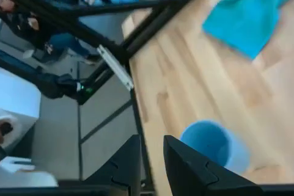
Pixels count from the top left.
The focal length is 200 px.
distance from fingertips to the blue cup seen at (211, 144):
23.6 cm
